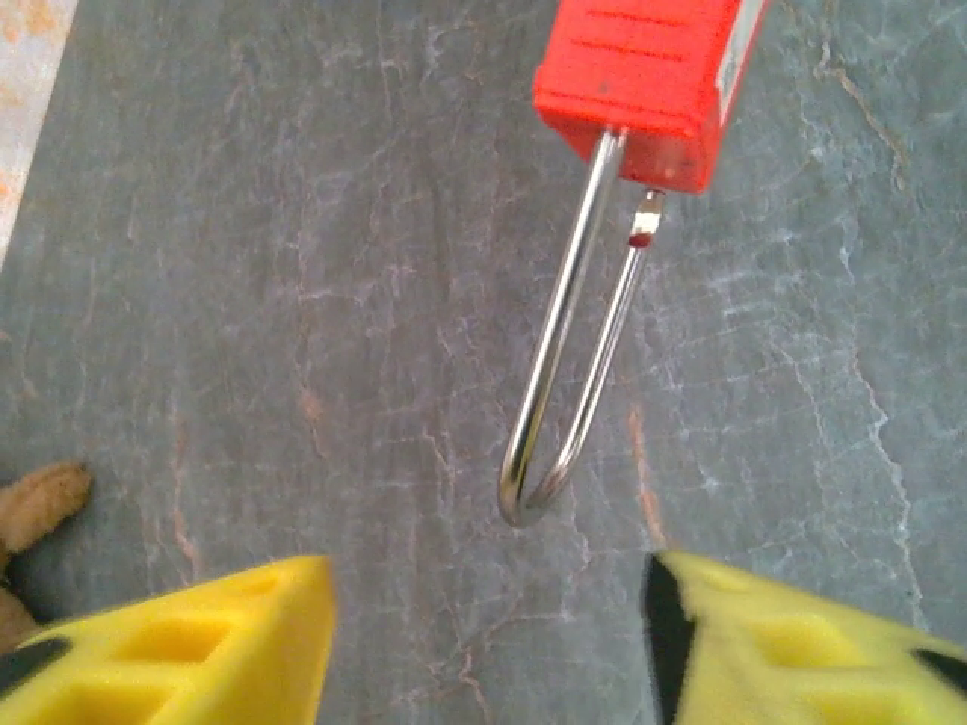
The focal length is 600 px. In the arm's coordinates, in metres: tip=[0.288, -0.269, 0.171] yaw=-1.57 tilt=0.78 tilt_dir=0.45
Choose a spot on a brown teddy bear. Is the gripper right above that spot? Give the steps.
Brown teddy bear: at (46, 497)
Where the gripper would land: (647, 534)
Error right in the image ≈ -0.349 m
Error up in the image ≈ 0.019 m
Image right, in the arm's axes = (cos(yaw), sin(yaw)) = (cos(-1.57), sin(-1.57)) = (0.001, -1.000)
Image up, in the arm's axes = (-sin(yaw), cos(yaw)) = (1.000, 0.001)
Move = error right * image right + error up * image up = -0.349 * (0.001, -1.000) + 0.019 * (1.000, 0.001) = (0.019, 0.349) m
New position = tip + move = (0.288, -0.269) + (0.019, 0.349) = (0.307, 0.080) m
Length of the move = sqrt(0.019^2 + 0.349^2) = 0.350 m
Lined up (within 0.02 m)? 0.350 >= 0.02, so no
